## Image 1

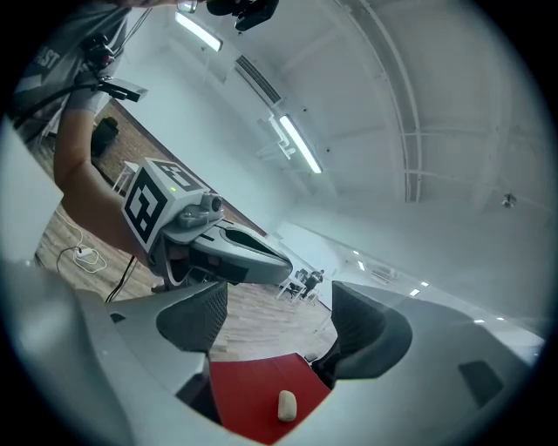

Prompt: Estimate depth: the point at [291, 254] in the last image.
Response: 5.03 m

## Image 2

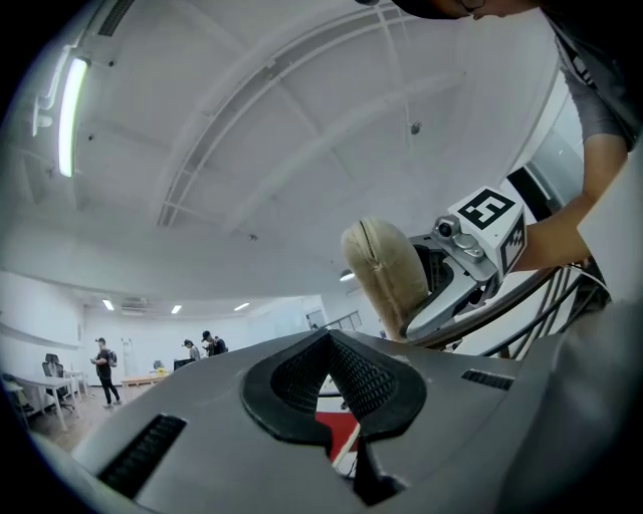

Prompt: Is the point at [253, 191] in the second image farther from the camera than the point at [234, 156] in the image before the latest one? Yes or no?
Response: no

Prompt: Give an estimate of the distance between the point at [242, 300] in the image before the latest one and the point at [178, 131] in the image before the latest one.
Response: 4.19 m

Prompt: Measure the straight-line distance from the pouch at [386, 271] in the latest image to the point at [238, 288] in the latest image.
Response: 3.81 m

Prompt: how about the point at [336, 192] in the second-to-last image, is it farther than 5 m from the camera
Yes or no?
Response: no

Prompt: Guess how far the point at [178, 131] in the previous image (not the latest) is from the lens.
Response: 2.30 m

